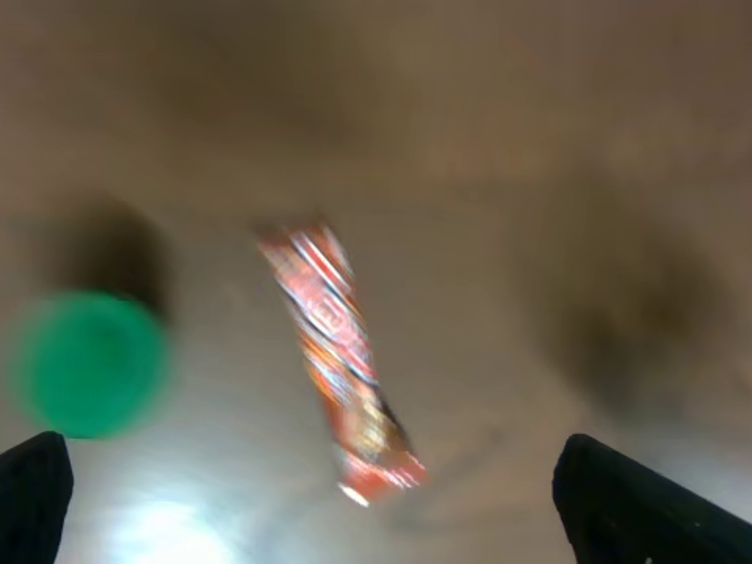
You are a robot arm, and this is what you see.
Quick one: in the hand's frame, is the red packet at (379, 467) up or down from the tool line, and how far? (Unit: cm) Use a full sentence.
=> The up/down offset of the red packet at (379, 467) from the tool axis, in the gripper's frame, is 18.7 centimeters down.
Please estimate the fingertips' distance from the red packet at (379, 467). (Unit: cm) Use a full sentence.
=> The red packet at (379, 467) lies roughly 26.2 centimeters from the fingertips.
